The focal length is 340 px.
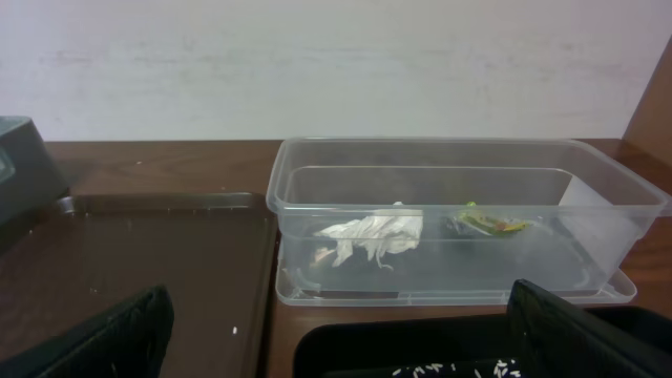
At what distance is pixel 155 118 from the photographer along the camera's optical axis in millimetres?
607

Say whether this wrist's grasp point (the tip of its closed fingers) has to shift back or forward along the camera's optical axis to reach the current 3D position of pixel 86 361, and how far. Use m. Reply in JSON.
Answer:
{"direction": "back", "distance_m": 0.030}

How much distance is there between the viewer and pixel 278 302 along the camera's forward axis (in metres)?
0.304

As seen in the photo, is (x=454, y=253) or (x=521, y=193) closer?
(x=454, y=253)

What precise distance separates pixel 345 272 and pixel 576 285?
8.64 inches

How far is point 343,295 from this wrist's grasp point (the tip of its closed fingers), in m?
0.230

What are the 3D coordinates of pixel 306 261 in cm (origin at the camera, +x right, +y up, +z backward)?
(-2.4, -6.5, -30.0)

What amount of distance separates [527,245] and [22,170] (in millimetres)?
546

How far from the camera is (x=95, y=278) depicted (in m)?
0.329

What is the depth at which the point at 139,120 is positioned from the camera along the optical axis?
0.609 meters

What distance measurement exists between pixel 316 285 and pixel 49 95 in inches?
23.85

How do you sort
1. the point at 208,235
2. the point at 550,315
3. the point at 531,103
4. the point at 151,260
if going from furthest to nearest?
the point at 531,103
the point at 208,235
the point at 151,260
the point at 550,315

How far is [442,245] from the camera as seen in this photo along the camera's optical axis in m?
0.290

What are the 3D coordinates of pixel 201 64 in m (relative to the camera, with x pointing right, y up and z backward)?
(-0.218, 0.204, -0.561)

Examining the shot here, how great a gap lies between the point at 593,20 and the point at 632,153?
0.236m

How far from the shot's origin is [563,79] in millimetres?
570

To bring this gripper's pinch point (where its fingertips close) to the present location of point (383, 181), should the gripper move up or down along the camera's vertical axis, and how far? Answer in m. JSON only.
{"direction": "up", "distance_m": 0.042}

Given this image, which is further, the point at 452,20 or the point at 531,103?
the point at 531,103

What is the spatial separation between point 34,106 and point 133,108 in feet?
0.581

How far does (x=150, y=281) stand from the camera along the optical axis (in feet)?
1.069

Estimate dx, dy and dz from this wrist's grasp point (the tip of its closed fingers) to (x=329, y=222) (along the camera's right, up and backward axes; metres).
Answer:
(-0.003, 0.008, -0.176)

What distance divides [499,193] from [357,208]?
0.730 feet

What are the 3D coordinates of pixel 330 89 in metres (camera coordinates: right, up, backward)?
(-0.005, 0.167, -0.581)

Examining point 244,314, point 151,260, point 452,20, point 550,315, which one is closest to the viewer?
point 550,315

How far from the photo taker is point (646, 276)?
1.113 feet

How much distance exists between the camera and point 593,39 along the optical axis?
538 mm

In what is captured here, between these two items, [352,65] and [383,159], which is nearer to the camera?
[383,159]
